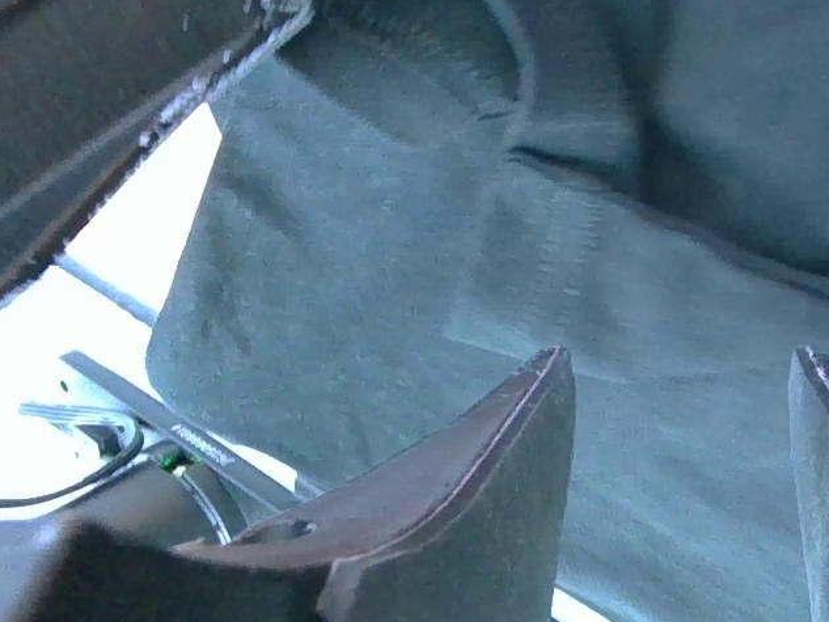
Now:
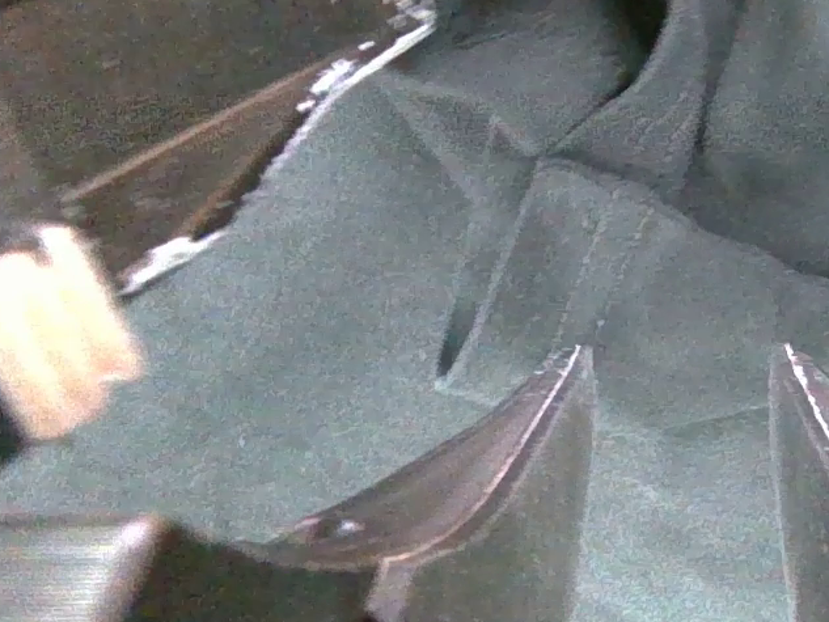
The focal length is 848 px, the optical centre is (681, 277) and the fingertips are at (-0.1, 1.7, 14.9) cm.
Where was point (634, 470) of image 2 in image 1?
[638, 406]
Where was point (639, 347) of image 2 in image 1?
[614, 314]
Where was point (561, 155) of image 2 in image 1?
[510, 150]
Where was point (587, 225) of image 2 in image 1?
[547, 212]
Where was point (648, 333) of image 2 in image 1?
[619, 302]
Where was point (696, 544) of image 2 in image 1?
[699, 474]
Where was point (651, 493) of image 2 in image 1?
[659, 426]
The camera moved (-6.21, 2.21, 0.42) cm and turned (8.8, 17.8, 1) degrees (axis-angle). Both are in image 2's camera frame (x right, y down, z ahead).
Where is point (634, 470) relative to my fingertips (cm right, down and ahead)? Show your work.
Match in image 1: (638, 406)
Lens distortion: small
Corrected for the turn = (638, 406) rotated by (-8.8, -17.8, -1) degrees = (357, 562)
Parallax in x = 357 - 634 = -277 px
Pixels from centre = 357 - 681 = -324 px
Depth = (focal length * move right - pixels from centre * move ahead) / parallax = (848 * (-6.21) - (-324) * 0.42) / (-277) = (-5266.08 - (-136.08)) / (-277) = -5130 / (-277) = 18.5 cm
Right of the camera = (x - centre x) * depth / focal length = (634 - 681) * 18.5 / 848 = -1.0 cm
Down from the camera = (y - centre y) * depth / focal length = (470 - 277) * 18.5 / 848 = 4.2 cm
From the fingertips = (right, down, depth) - fingertips = (-1.0, 4.2, 18.5) - (-0.1, 1.7, 14.9) = (-0.9, 2.5, 3.6) cm
If I closed now, would that point be between the fingertips? no
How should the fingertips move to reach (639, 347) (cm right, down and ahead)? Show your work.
Match in image 1: (614, 314)
Lens distortion: small
Corrected for the turn = (614, 314) rotated by (-8.8, -17.8, -1) degrees = (330, 459)
Parallax in x = 330 - 639 = -309 px
Pixels from centre = 330 - 681 = -351 px
Depth = (focal length * move right - pixels from centre * move ahead) / parallax = (848 * (-6.21) - (-351) * 0.42) / (-309) = (-5266.08 - (-147.42)) / (-309) = -5118.66 / (-309) = 16.6 cm
Right of the camera = (x - centre x) * depth / focal length = (639 - 681) * 16.6 / 848 = -0.8 cm
Down from the camera = (y - centre y) * depth / focal length = (347 - 277) * 16.6 / 848 = 1.4 cm
From the fingertips = (right, down, depth) - fingertips = (-0.8, 1.4, 16.6) - (-0.1, 1.7, 14.9) = (-0.7, -0.3, 1.7) cm
If I closed now, would that point be between the fingertips? maybe
